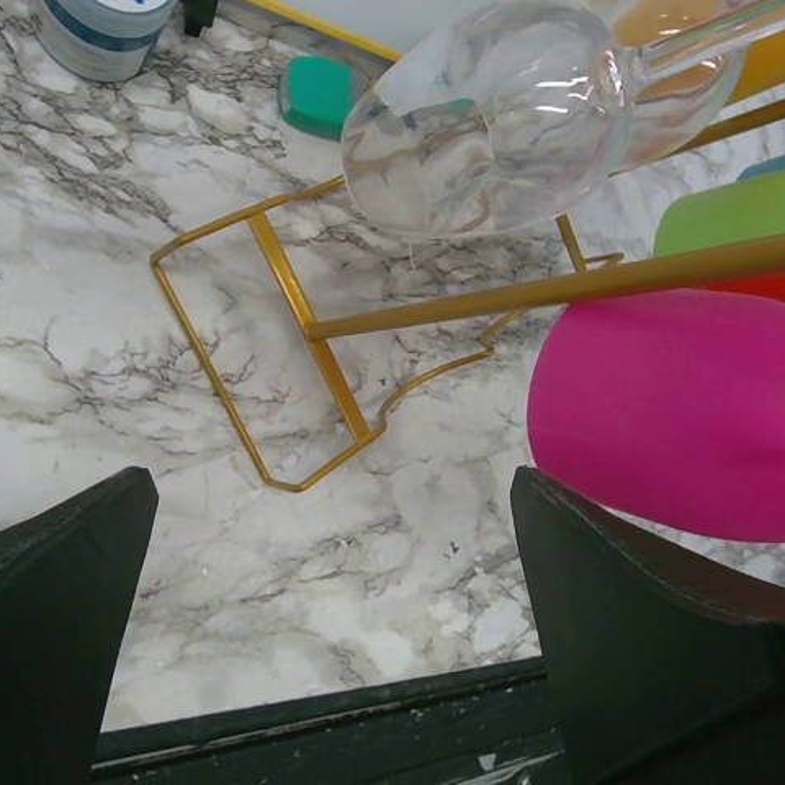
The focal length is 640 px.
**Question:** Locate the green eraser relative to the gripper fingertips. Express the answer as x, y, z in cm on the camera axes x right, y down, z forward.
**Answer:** (-2.1, -21.5, 25.6)

